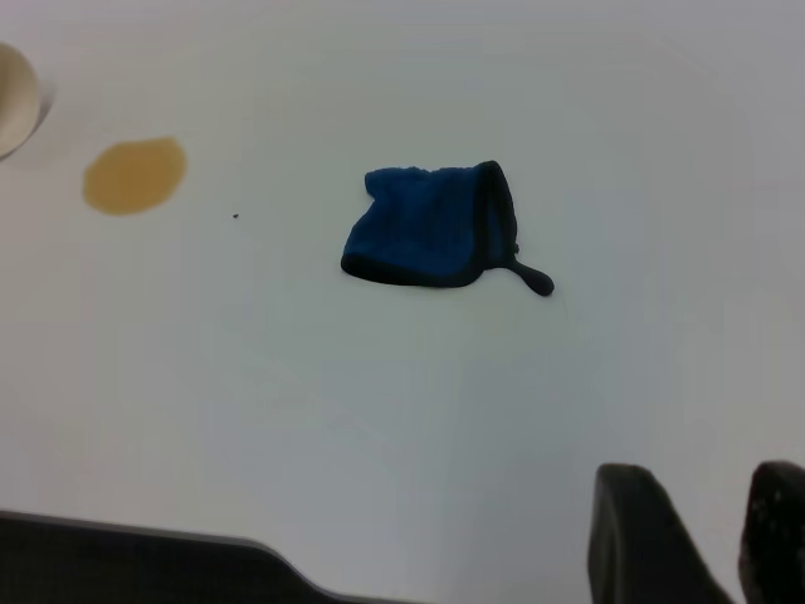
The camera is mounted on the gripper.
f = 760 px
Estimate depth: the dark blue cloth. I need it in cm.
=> 58.0 centimeters.
